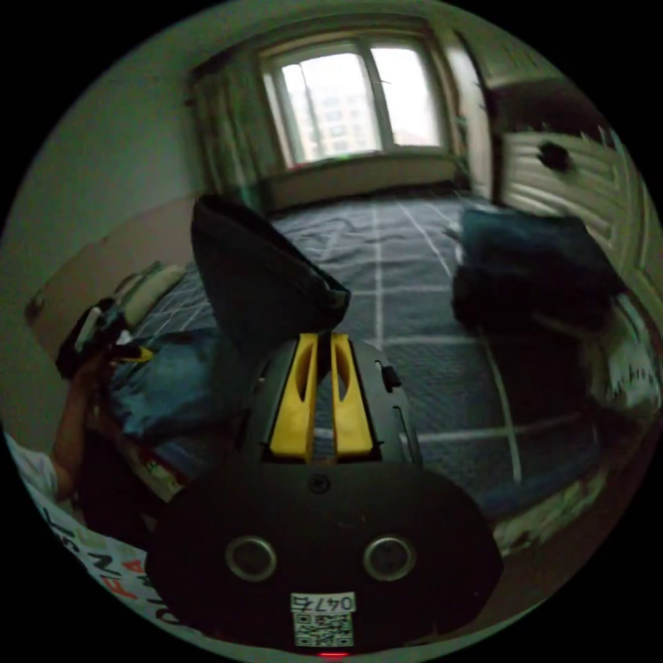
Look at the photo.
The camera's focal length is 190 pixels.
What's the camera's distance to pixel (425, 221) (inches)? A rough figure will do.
38 inches
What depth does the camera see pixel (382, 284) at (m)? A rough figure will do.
0.58 metres
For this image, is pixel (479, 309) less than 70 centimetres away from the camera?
yes
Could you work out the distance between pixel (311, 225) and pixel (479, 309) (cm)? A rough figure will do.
133 centimetres
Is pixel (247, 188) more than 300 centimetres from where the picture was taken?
no
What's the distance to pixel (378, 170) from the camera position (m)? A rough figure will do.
1.69 metres
